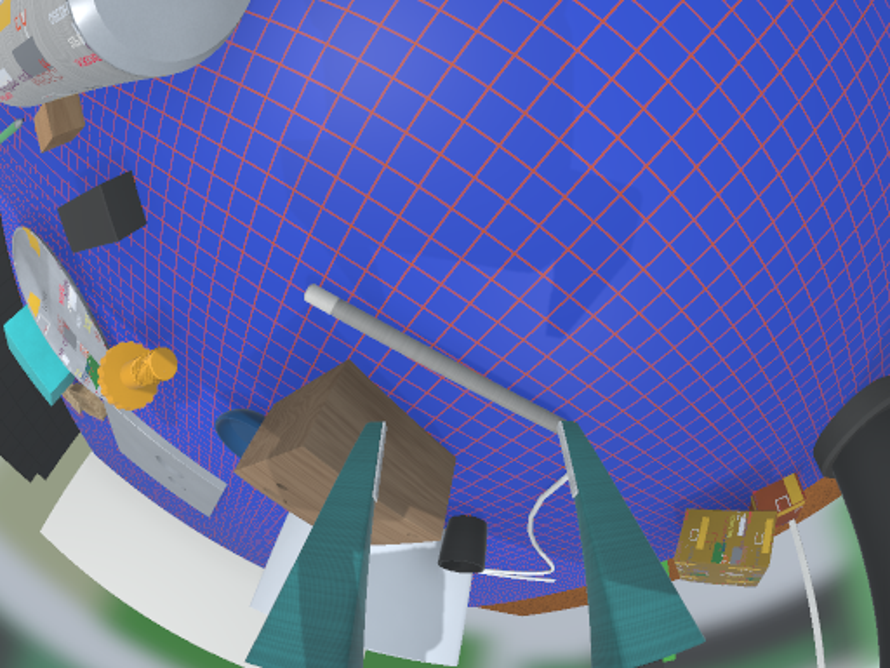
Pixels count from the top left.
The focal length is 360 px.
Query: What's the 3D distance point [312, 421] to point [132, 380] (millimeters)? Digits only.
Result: 146
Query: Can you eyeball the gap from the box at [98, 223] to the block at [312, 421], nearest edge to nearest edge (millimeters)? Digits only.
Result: 123
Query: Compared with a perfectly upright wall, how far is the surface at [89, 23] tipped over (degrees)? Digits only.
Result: 36
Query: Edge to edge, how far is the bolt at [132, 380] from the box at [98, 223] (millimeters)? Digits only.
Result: 65
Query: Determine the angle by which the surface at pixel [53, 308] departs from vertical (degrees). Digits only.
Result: 89
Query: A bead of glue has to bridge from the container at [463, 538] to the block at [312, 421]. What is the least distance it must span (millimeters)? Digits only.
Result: 63
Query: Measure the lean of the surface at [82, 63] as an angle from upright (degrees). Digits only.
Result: 38
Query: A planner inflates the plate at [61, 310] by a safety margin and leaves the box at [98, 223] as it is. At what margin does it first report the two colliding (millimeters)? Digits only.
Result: 50
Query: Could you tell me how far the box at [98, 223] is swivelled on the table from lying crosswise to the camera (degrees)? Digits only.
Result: 3
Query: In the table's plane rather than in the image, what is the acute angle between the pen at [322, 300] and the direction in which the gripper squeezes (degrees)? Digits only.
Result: 29
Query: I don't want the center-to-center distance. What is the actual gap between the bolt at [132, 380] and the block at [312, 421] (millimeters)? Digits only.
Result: 60
